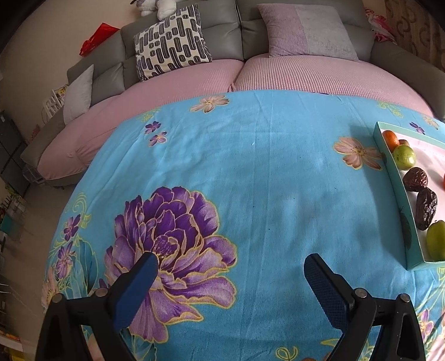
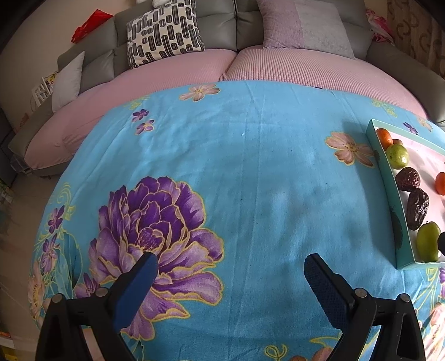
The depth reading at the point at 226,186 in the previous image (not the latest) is 22.6 cm.
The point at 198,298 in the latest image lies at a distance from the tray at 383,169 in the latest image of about 27.4 cm.
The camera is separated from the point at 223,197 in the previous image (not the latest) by 21.4 cm.
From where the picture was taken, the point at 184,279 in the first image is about 15.9 cm away.
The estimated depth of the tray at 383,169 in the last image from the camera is 17.5 cm.
